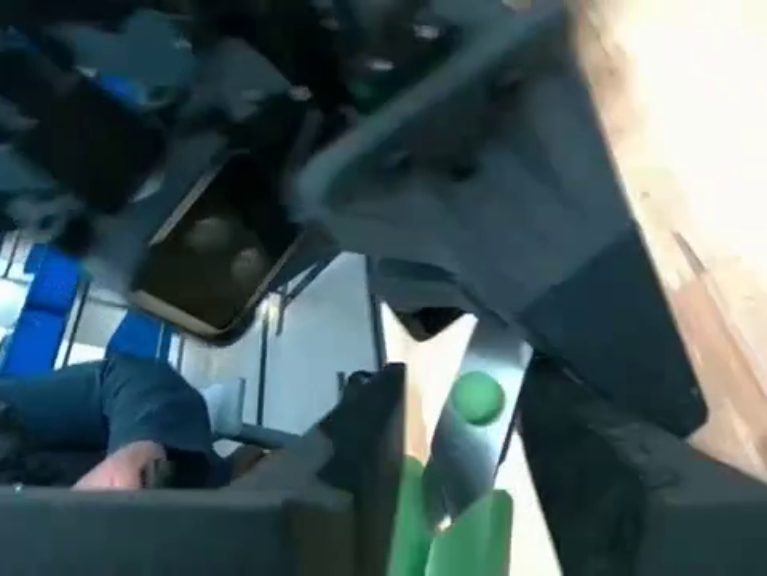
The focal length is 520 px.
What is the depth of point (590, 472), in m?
0.07
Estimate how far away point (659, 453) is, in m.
0.07
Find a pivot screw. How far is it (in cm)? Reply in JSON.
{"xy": [476, 397], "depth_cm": 10.6}
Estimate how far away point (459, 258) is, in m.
0.10
